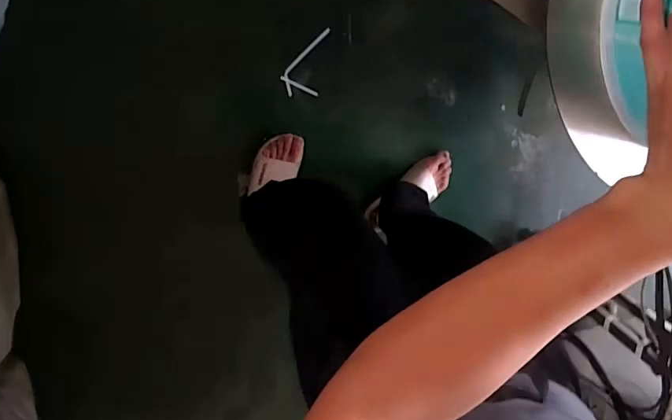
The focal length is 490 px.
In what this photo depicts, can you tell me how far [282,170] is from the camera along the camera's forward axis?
123.1cm

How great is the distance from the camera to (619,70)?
1.001 feet

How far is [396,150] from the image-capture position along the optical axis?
1301mm

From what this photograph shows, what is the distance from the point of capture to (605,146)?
1.136ft

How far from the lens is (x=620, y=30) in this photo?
0.29m
